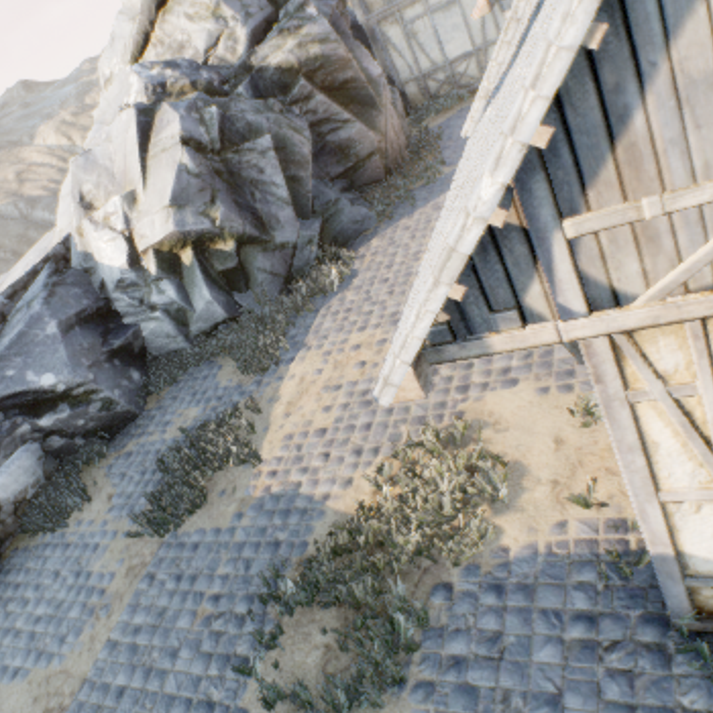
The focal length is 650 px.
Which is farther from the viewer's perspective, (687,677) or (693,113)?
(687,677)

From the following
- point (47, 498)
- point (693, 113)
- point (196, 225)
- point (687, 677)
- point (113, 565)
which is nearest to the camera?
point (693, 113)

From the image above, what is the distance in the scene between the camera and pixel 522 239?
357 cm

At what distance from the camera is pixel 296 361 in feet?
37.0

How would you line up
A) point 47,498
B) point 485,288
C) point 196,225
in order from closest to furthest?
1. point 485,288
2. point 47,498
3. point 196,225

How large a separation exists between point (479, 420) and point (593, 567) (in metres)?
2.43

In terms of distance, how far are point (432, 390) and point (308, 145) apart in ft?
24.6

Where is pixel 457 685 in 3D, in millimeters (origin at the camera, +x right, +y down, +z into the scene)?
(798, 2776, 5711)

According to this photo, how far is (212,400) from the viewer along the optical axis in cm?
1140

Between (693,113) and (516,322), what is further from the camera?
(516,322)

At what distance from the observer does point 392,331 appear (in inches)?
424

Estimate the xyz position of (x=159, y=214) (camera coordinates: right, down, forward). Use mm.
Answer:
(-4072, -2910, 12888)

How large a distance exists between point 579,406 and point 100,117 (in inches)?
504

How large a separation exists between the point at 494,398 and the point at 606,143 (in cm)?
552

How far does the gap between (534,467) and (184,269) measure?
8607 millimetres

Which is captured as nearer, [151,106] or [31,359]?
[31,359]

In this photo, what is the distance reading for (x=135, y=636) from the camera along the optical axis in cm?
751

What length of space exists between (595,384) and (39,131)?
7002 cm

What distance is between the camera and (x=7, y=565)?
32.3ft

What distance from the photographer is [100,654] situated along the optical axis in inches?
294

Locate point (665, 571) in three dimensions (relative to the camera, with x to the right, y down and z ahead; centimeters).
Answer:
(214, 154, 511)

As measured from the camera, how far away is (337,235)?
47.3ft

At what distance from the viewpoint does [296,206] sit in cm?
1426
